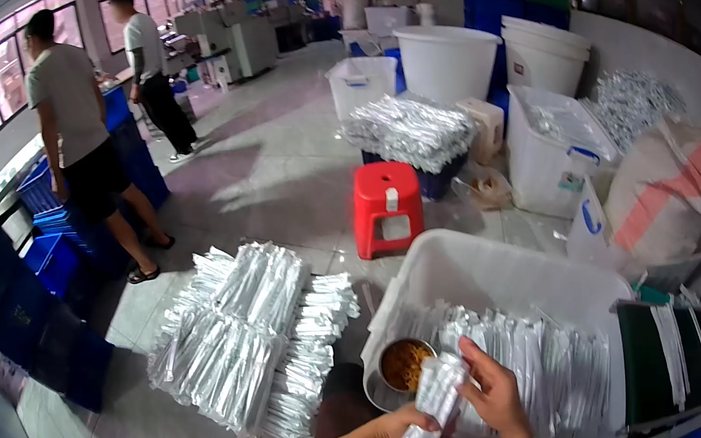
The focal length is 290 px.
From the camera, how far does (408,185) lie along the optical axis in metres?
1.104

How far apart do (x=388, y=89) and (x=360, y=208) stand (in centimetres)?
130.2

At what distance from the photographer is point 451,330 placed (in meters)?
0.667

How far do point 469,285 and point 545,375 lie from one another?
0.393 metres

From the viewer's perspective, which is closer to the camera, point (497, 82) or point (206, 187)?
point (206, 187)

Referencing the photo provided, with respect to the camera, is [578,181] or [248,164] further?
[248,164]

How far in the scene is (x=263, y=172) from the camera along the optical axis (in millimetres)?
1825

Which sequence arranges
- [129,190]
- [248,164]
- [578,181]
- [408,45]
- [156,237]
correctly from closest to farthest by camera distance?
[578,181] < [129,190] < [156,237] < [408,45] < [248,164]

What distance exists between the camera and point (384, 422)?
0.332 metres

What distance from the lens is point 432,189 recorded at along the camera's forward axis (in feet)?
4.711

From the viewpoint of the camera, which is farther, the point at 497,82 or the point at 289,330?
the point at 497,82

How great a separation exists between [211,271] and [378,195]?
2.229 feet

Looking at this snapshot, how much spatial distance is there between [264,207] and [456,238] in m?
1.115

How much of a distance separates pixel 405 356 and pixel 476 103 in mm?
1629

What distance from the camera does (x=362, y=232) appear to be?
1.178 m

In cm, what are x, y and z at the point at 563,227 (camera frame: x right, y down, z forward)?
(113.0, 4.1, 122.0)

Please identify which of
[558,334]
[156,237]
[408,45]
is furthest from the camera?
[408,45]

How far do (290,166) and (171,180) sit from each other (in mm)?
999

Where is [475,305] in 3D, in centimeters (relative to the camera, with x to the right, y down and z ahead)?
(42.8, 29.5, 89.0)

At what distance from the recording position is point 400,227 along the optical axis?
1387 mm

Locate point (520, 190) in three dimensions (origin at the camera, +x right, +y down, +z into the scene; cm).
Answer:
(87.9, -15.1, 130.6)

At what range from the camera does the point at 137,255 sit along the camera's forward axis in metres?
1.259

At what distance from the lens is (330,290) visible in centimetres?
85.3
